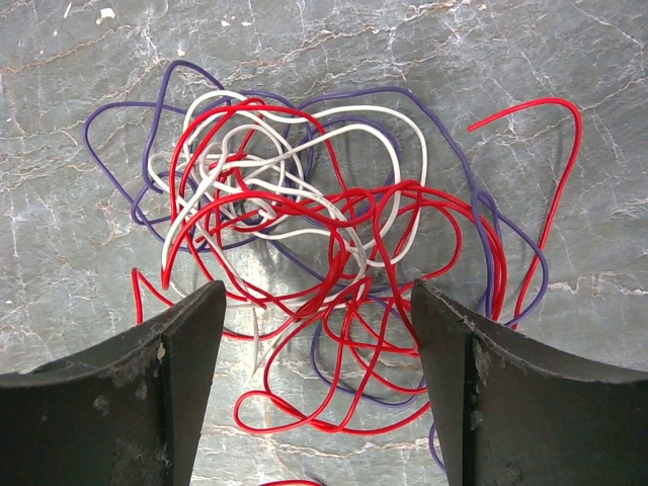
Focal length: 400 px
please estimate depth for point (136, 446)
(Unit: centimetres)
8 centimetres
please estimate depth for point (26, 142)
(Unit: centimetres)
21 centimetres
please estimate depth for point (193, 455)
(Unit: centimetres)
11 centimetres
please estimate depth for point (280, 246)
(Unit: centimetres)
19 centimetres
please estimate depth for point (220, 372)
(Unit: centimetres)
20 centimetres
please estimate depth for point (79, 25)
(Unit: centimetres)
20 centimetres
